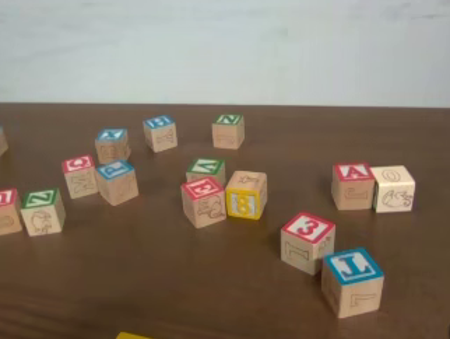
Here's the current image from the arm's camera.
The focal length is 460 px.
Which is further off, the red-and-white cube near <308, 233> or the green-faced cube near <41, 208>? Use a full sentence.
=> As for the red-and-white cube near <308, 233> and the green-faced cube near <41, 208>, the farther away is the green-faced cube.
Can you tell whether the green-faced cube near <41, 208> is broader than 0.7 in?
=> yes
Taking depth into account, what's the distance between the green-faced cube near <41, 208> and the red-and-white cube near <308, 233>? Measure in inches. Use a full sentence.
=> The direct distance between the green-faced cube near <41, 208> and the red-and-white cube near <308, 233> works out to 9.1 in.
